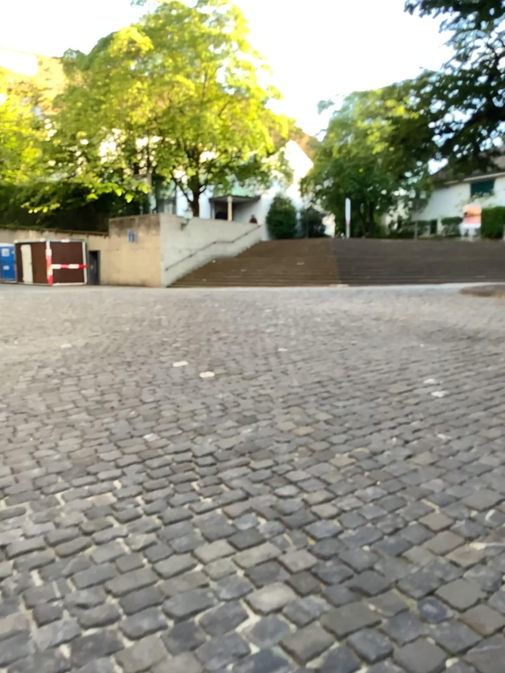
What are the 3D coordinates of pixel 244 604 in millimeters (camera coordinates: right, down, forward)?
(-25, 997, 1996)

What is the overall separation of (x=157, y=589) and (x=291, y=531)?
0.68m

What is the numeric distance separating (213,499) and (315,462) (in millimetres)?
715

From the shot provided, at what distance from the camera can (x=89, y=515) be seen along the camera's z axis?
2.65 metres

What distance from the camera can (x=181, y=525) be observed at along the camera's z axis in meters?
2.55

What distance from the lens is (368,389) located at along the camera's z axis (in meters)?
4.67

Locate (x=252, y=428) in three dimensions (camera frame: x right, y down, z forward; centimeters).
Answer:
(1, 69, 382)

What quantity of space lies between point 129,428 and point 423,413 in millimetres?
2105

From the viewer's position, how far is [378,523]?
2553mm

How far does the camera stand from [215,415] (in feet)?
13.4

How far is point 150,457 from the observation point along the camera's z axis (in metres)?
3.35

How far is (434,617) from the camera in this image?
1912 mm

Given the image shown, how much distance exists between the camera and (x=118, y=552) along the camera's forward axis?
7.62 ft

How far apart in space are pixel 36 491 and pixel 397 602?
6.22 feet

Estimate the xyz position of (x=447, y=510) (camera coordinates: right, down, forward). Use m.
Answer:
(0.94, 0.87, 2.64)

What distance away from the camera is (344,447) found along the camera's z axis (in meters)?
3.45

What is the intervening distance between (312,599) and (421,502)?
0.96 metres
